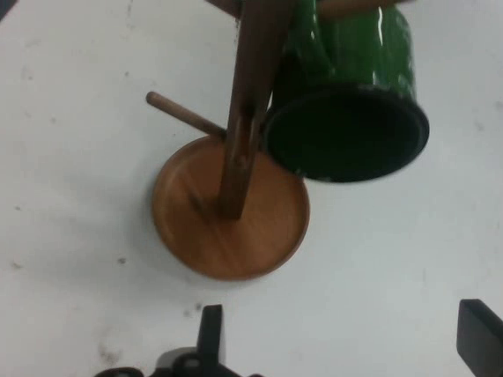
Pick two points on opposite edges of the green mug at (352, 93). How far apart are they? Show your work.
Actual size ≈ 7.4 cm
Edge pixels: (274, 86), (415, 99)
Apparent size = sqrt((415 - 274)^2 + (99 - 86)^2) = 142 px
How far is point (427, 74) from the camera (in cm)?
60.9
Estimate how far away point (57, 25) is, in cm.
57.7
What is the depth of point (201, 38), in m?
0.592
